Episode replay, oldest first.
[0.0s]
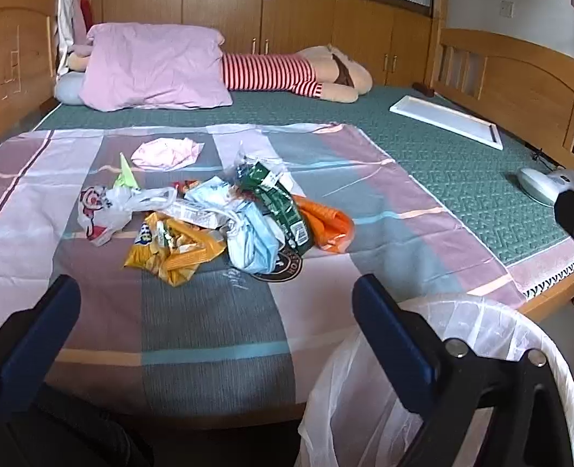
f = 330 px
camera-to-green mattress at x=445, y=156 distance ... 896 mm
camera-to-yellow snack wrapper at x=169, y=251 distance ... 371 mm
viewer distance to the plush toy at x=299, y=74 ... 1209 mm
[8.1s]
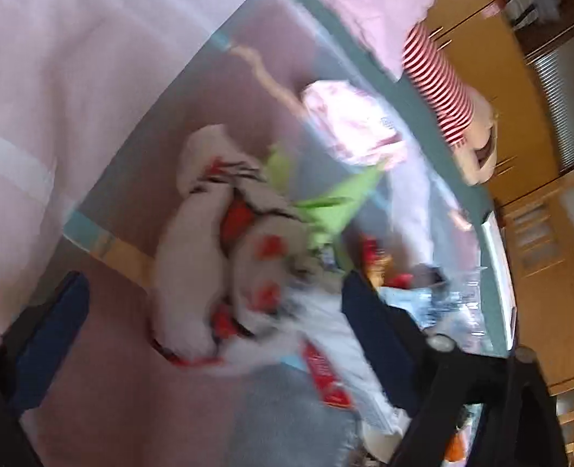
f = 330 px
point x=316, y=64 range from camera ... 372 mm
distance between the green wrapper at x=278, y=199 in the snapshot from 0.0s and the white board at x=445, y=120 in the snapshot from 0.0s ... 1116 mm
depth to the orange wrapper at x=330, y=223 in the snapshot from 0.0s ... 461 mm
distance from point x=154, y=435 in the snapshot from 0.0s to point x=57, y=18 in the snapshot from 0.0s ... 1307 mm
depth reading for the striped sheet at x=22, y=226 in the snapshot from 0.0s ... 392 mm
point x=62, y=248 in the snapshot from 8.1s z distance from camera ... 118 mm
